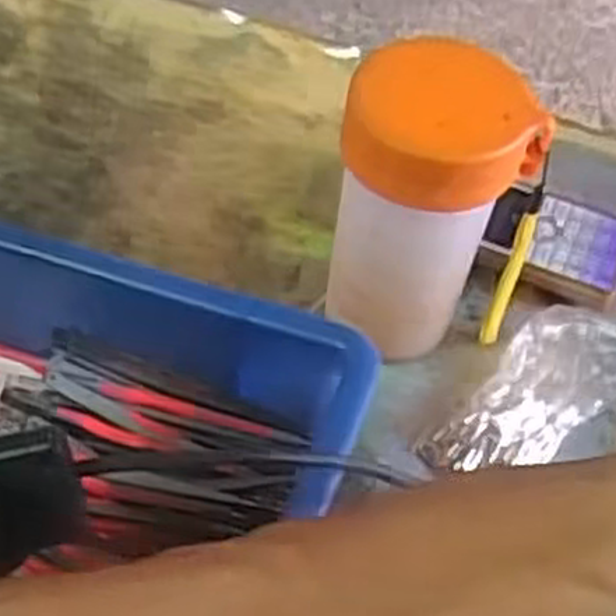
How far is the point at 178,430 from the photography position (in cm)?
41.4

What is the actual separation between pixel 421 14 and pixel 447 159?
133.0cm

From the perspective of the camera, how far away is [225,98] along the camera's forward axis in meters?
0.610

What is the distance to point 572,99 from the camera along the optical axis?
1536 mm

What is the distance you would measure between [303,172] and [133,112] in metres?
0.103

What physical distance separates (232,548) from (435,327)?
0.248 metres

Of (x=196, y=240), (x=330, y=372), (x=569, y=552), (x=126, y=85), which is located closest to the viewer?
(x=569, y=552)

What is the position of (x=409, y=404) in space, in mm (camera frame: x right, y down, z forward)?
(46, 44, 488)

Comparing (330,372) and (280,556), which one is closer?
(280,556)

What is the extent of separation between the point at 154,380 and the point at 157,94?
0.233 m

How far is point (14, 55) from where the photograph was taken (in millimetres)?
622

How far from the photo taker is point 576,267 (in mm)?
530

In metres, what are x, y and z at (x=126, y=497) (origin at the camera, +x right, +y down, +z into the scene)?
(-0.067, 0.070, 0.384)

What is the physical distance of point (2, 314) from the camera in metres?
0.463

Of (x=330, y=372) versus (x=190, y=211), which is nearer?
(x=330, y=372)

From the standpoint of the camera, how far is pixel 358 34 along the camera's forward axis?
5.333 ft

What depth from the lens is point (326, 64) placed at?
61.8 centimetres

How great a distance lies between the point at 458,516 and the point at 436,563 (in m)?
0.013

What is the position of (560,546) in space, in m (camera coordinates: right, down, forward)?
(0.059, 0.056, 0.249)

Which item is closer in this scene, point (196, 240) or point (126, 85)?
point (196, 240)

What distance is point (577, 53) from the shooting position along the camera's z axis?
160.5cm

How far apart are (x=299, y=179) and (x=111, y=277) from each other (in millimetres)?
176

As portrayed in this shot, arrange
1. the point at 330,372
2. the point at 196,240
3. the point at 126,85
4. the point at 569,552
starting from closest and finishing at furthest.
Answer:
the point at 569,552
the point at 330,372
the point at 196,240
the point at 126,85
